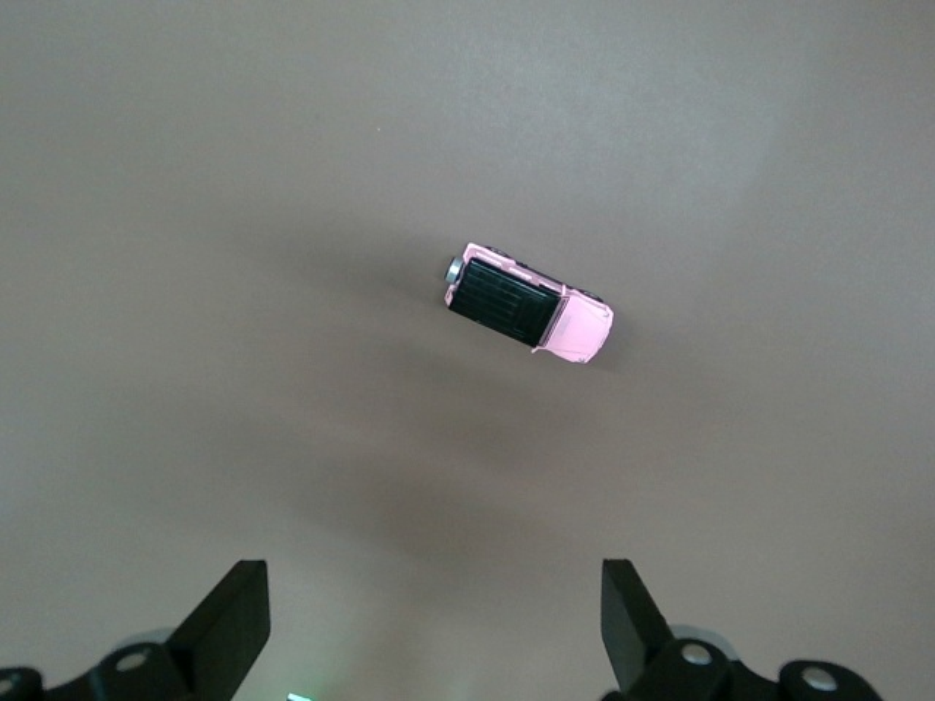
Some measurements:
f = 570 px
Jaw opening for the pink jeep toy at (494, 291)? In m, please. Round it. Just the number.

0.05

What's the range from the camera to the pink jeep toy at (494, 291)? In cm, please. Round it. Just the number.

40

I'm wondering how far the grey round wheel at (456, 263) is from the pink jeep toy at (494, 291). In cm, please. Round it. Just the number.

4

